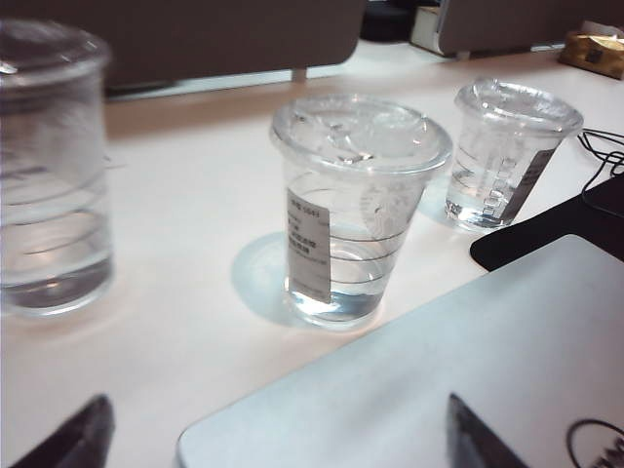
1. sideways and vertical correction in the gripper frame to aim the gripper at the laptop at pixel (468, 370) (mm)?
right 87 mm, then down 99 mm
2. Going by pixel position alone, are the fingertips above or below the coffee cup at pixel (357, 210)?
below
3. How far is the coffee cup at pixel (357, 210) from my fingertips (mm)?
134 mm
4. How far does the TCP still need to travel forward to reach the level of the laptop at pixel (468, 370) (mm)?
109 mm
